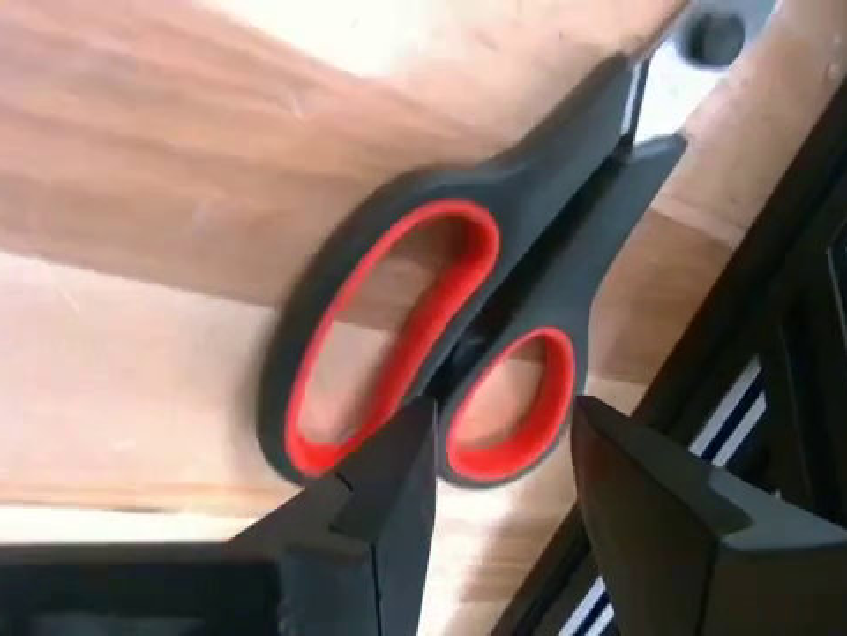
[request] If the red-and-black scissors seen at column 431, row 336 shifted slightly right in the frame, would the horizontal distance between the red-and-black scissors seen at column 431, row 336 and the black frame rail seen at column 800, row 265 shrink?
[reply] yes
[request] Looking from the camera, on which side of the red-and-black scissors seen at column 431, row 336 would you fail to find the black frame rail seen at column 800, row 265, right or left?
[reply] left
